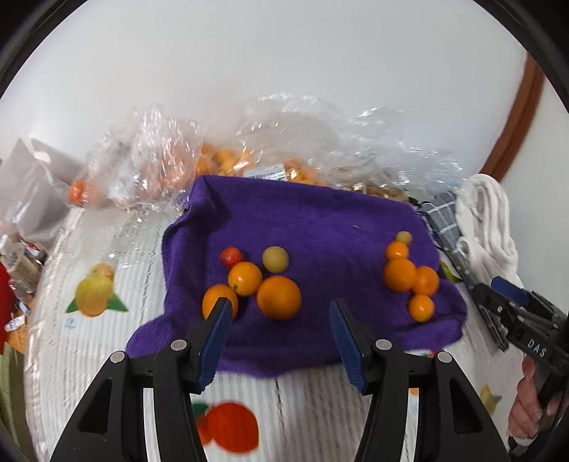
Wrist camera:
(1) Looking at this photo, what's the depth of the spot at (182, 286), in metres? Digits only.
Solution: 0.168
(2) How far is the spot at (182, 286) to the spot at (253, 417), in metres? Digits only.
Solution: 0.127
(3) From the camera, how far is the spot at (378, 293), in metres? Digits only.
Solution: 0.237
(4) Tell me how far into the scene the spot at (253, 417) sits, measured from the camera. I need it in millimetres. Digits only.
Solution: 141
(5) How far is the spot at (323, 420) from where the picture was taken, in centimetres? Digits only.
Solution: 14.6
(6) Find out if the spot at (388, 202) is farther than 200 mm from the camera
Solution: yes
